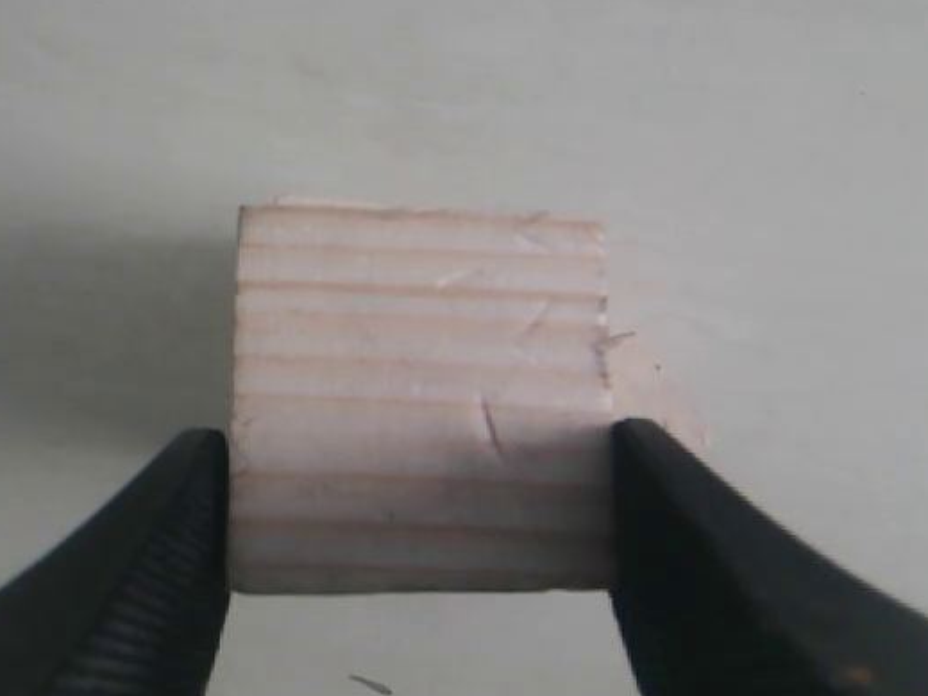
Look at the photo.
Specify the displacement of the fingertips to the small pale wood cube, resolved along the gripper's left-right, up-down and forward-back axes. right 0.0 cm / up 1.6 cm / back 0.7 cm
